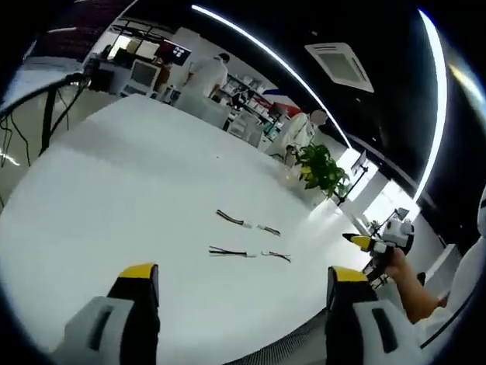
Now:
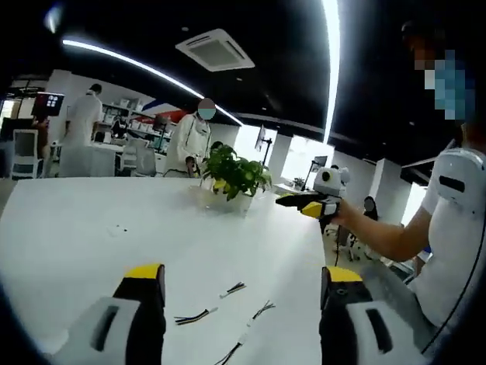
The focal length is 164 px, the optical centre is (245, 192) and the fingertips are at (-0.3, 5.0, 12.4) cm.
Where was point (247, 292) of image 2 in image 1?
[278, 239]
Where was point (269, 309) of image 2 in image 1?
[286, 260]
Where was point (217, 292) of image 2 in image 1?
[258, 222]
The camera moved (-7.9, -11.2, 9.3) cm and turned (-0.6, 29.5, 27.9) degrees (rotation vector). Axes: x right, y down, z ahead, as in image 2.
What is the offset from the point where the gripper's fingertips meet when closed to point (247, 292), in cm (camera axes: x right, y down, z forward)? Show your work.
Match in image 1: (278, 239)
Lens distortion: too large to triangulate
Depth ≈ 32.4 cm
Right of the camera ≈ 0.4 cm
Down from the camera ≈ 22.8 cm
From the fingertips = (right, down, depth) - fingertips = (0.4, 22.8, 32.4) - (-0.3, 5.0, 12.4) = (0.7, 17.8, 20.0) cm
Between the fingers? no
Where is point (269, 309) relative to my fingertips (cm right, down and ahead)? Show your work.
Match in image 1: (286, 260)
Lens distortion: too large to triangulate
Depth ≈ 28.2 cm
Right of the camera ≈ 5.2 cm
Down from the camera ≈ 25.0 cm
From the fingertips = (right, down, depth) - fingertips = (5.2, 25.0, 28.2) - (-0.3, 5.0, 12.4) = (5.5, 20.0, 15.8) cm
Between the fingers? no
